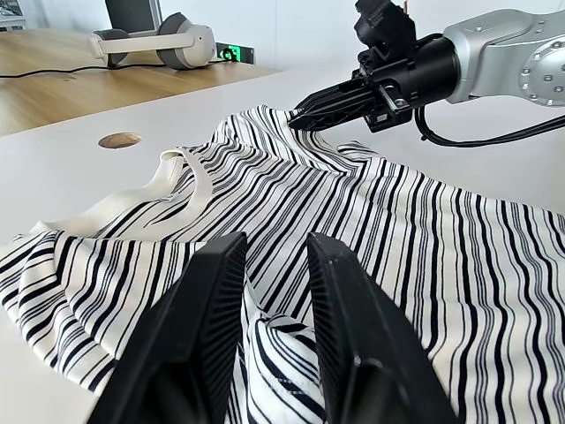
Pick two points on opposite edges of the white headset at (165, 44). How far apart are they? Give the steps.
Actual size ≈ 26.3 cm
Opposite edges: (103, 59), (213, 34)
Size in the image = √((213 − 103)² + (59 − 34)²) = 113 px
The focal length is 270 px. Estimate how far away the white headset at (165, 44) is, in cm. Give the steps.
Depth = focal length × actual size / size in the image = 270 × 26.3 / 113 = 62.8 cm
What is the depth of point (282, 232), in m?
0.216
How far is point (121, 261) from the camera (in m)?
0.176
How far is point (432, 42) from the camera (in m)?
0.216
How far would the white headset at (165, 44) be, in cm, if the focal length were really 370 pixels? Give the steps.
Depth = focal length × actual size / size in the image = 370 × 26.3 / 113 = 86.1 cm
